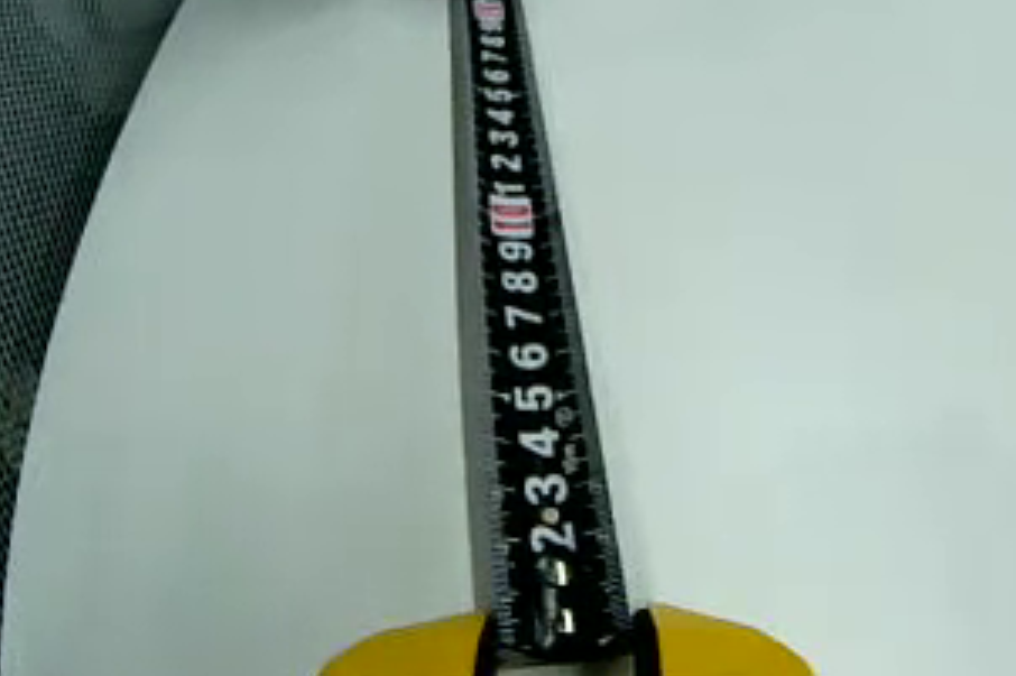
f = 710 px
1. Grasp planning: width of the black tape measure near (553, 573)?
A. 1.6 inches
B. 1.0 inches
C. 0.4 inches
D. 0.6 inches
B.
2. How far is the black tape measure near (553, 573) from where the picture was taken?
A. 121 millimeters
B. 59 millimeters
A.
